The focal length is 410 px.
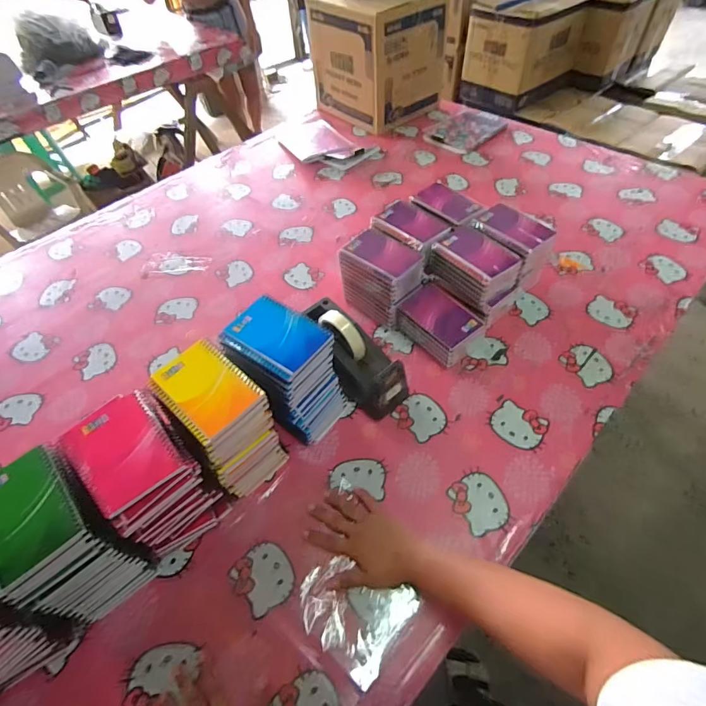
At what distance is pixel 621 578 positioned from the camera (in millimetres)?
1237

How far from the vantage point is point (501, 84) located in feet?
6.402

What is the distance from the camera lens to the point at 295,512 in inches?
22.74

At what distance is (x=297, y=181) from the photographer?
1.123 meters

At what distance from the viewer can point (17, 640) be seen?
0.442 metres

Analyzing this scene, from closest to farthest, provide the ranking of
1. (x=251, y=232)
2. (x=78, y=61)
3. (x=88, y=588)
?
(x=88, y=588) < (x=251, y=232) < (x=78, y=61)

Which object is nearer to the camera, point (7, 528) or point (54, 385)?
point (7, 528)

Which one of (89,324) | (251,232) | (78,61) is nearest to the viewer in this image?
(89,324)

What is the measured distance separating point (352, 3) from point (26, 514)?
1.323m

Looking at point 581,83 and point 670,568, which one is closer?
point 670,568

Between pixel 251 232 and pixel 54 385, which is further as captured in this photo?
pixel 251 232

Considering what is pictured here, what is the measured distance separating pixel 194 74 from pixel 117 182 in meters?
0.752

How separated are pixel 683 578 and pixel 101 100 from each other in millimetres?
2731

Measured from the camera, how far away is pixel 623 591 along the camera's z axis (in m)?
1.218

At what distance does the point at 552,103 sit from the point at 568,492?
1.844 metres

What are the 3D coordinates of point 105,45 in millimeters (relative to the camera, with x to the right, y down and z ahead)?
(-1196, -1486, 1995)

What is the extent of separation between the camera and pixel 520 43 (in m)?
1.821

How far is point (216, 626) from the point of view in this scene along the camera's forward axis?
50.5 cm

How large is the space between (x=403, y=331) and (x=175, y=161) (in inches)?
81.79

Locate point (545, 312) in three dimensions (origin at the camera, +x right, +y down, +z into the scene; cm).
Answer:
(36.6, -7.6, 78.7)

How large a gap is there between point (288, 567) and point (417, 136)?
1181 millimetres

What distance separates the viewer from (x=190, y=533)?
0.557 meters

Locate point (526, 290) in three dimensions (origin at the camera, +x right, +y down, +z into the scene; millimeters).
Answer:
(343, -124, 817)
